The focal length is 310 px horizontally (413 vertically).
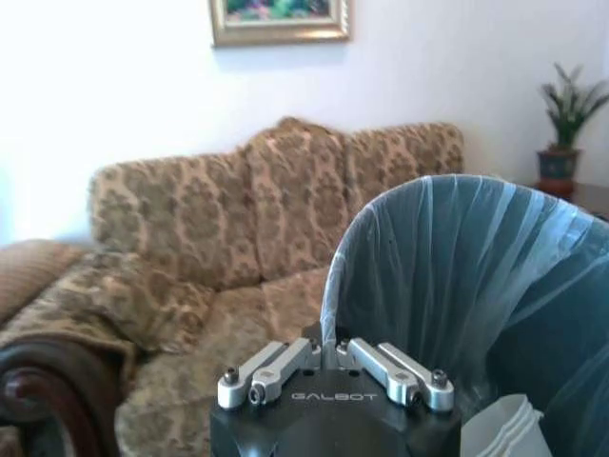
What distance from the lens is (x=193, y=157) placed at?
1.535m

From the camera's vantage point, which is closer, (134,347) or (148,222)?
(134,347)

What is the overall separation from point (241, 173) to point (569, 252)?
1.482 m

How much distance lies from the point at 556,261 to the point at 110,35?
195.5 cm

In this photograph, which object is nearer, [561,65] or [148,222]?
[148,222]

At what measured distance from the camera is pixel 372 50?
1.954m

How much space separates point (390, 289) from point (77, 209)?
6.344 feet

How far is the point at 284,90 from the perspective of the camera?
1851 millimetres

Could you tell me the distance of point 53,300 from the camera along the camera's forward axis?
1.048 meters

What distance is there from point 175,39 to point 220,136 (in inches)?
17.16

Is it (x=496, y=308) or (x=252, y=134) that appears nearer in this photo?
(x=496, y=308)

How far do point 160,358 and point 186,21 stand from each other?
1.312 m

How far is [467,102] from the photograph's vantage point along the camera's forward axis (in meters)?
2.195

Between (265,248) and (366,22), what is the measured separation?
4.037 feet

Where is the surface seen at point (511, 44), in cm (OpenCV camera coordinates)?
(146.2, -100.4, 221.5)

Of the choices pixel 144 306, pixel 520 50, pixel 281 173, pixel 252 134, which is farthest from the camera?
pixel 520 50

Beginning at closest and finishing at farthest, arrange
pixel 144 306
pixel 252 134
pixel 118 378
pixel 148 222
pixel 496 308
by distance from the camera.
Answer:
pixel 496 308, pixel 118 378, pixel 144 306, pixel 148 222, pixel 252 134

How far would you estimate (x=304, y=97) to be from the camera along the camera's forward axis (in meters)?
1.887

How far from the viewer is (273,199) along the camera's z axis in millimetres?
1632

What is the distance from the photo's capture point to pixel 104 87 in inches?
63.12

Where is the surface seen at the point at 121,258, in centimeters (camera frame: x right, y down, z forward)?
(-82.1, 9.3, 134.8)

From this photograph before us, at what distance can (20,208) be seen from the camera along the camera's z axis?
1593 mm

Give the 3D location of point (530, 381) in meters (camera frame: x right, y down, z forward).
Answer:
(0.189, 0.096, 0.261)
